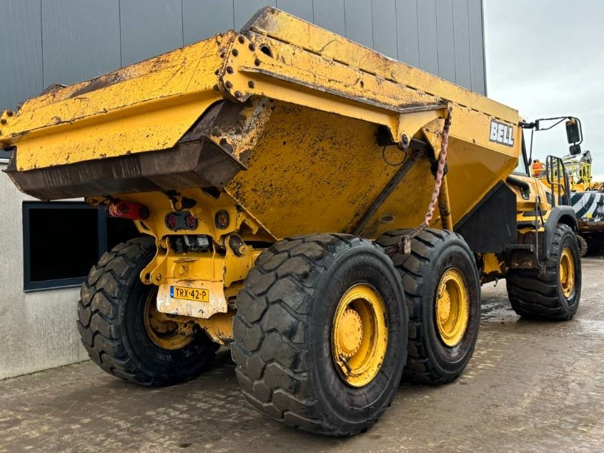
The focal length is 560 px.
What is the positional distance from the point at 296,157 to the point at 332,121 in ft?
1.04

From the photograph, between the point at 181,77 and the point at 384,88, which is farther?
the point at 384,88

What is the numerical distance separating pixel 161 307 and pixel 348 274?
5.18 ft

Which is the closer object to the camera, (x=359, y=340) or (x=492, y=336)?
(x=359, y=340)

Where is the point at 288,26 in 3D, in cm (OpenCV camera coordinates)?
(-8, -115, 322)

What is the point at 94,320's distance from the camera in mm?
4379

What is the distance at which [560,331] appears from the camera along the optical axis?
6431 millimetres

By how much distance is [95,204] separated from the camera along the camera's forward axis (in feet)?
14.6

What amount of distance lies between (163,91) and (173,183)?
0.51 m

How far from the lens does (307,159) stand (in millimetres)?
3626

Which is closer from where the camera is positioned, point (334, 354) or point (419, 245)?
point (334, 354)

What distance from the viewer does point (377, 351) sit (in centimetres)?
374

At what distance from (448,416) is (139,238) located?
2.78 m

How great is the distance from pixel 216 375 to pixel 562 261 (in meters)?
4.61

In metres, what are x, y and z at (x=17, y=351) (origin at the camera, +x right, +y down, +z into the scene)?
(-2.65, 1.16, 5.24)

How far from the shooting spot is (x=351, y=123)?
365cm

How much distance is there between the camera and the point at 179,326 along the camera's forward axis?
15.7 feet

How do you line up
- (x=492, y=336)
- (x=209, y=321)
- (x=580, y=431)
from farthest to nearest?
(x=492, y=336), (x=209, y=321), (x=580, y=431)

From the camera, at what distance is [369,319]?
12.4ft

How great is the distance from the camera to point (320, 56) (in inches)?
133

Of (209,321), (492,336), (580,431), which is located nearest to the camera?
(580,431)

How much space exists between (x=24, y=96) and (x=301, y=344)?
3.87m

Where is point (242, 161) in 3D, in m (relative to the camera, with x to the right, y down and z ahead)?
(-0.32, -0.36, 3.05)
